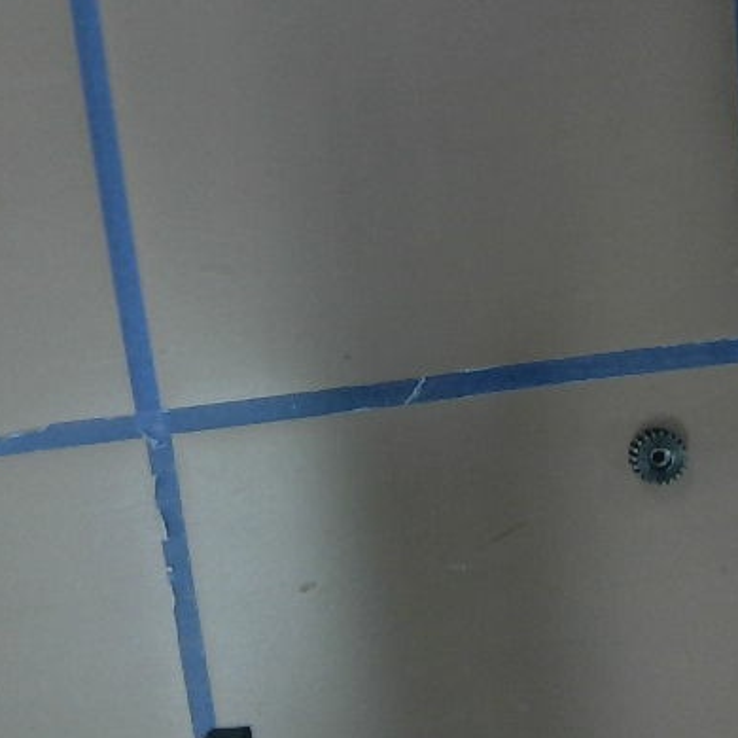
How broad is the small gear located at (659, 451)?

2.2 centimetres

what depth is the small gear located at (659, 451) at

34.8 centimetres

